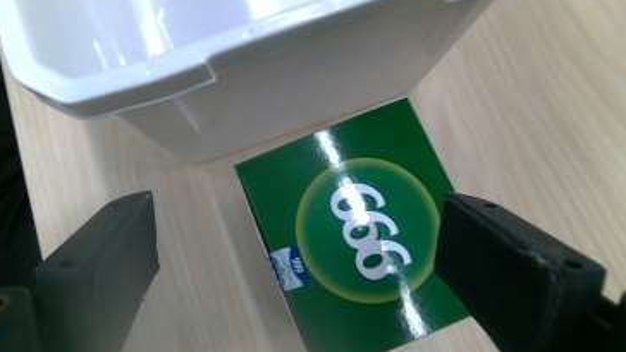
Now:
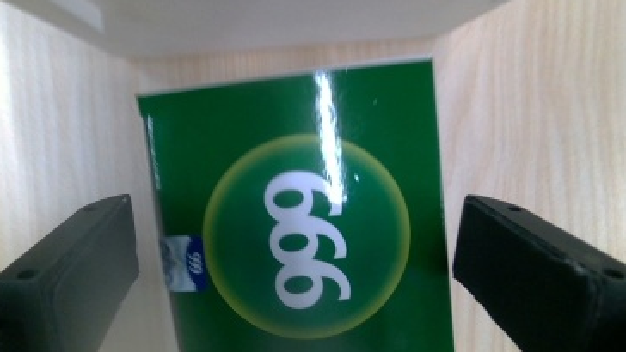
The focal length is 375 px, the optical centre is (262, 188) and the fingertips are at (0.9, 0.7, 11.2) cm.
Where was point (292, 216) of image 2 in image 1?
[353, 214]
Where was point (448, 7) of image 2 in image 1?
[407, 68]
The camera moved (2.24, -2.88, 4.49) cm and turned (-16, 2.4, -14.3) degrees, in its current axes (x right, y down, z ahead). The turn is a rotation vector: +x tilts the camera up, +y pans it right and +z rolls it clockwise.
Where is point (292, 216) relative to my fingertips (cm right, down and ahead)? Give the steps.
Same point in image 1: (353, 214)
Lens distortion: small
Without the rotation = (353, 214) rotated by (16, -2.4, 14.3) degrees = (341, 130)
Disparity in y = 130 - 216 = -86 px
Pixels from centre = 130 - 188 = -58 px
Depth = (focal length · move down - pixels from centre · move ahead) / disparity = (375 · (-2.88) - (-58) · 4.49) / (-86) = (-1080 - (-260.42)) / (-86) = -819.58 / (-86) = 9.5 cm
Right of the camera = (x - centre x) · depth / focal length = (292 - 262) · 9.5 / 375 = 0.8 cm
Down from the camera = (y - centre y) · depth / focal length = (216 - 188) · 9.5 / 375 = 0.7 cm
Offset = (right, down, depth) - fingertips = (0.8, 0.7, 9.5) - (0.9, 0.7, 11.2) = (-0.1, 0.0, -1.7) cm
Is that point where the fingertips would close? yes
